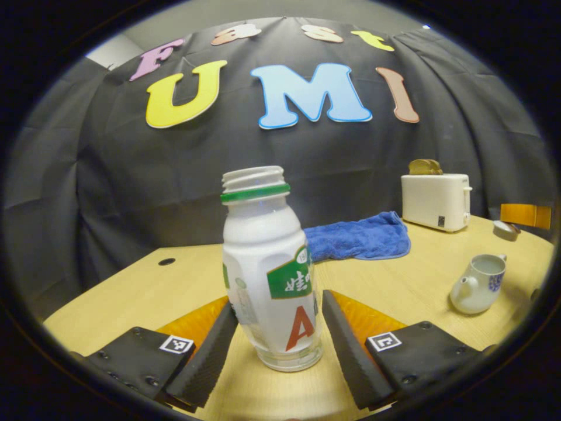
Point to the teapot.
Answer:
[477,283]

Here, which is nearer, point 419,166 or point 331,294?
point 331,294

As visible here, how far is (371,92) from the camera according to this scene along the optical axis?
0.499 meters

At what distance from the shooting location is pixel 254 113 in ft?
1.675

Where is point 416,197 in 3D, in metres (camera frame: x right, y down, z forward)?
(0.416, -0.048, 0.460)

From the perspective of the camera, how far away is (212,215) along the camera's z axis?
57.0cm

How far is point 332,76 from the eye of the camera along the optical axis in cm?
48.2

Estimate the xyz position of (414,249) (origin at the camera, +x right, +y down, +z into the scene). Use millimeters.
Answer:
(301, 99, 334)

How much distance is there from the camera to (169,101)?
491 mm

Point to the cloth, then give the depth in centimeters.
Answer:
[357,238], 40.2 centimeters

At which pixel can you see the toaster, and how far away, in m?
[436,202], 0.377 m

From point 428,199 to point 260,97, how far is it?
2.029ft

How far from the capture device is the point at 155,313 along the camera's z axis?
0.227 m

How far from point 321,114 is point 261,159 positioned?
0.841 ft

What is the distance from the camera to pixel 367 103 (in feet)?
1.658

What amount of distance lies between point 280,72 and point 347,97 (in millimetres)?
254

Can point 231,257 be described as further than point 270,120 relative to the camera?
No

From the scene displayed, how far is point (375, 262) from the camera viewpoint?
32.6 cm

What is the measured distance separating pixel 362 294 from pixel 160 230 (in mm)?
668

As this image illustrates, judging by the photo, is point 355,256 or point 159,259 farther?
point 159,259

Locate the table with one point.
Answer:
[147, 292]

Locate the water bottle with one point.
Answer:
[271,275]
